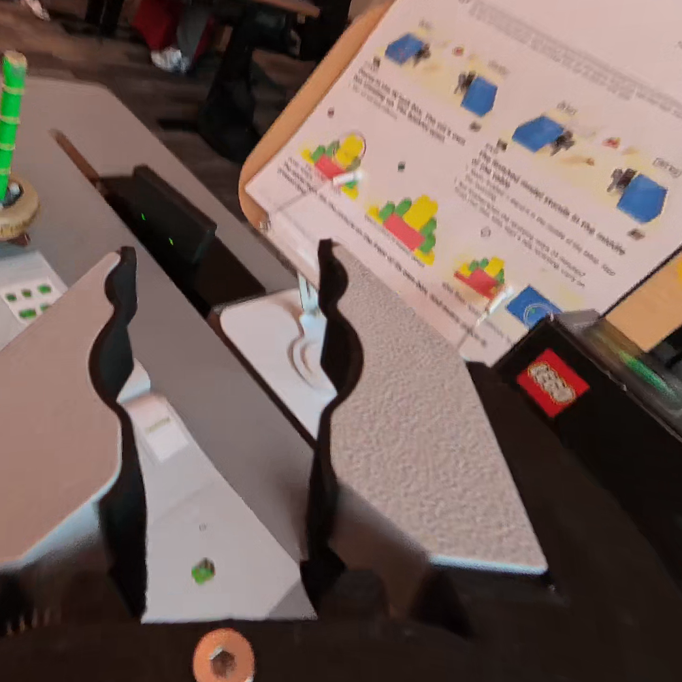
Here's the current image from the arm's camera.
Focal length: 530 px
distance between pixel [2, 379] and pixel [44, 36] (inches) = 129.2
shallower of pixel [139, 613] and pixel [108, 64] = pixel [139, 613]
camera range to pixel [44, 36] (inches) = 96.3
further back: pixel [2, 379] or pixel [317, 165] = pixel [317, 165]
